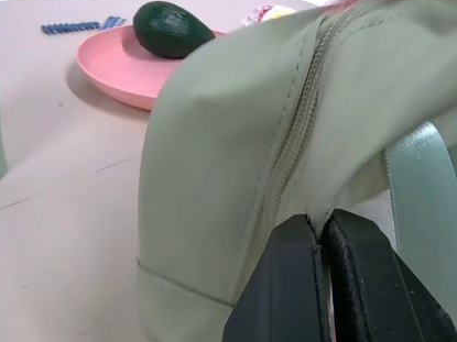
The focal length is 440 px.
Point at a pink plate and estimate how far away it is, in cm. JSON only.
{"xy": [133, 73], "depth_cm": 44.3}
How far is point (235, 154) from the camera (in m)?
0.122
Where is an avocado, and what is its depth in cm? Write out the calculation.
Pixel: (173, 29)
Edges: (153, 53), (185, 10)
Apparent span = √((185 - 153)² + (53 - 10)²) = 54 px
Physical span ≈ 5.9 cm
Distance from the camera = focal length × physical span / apparent span = 440 × 5.9 / 54 = 48.1 cm
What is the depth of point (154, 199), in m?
0.136
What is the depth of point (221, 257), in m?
0.134
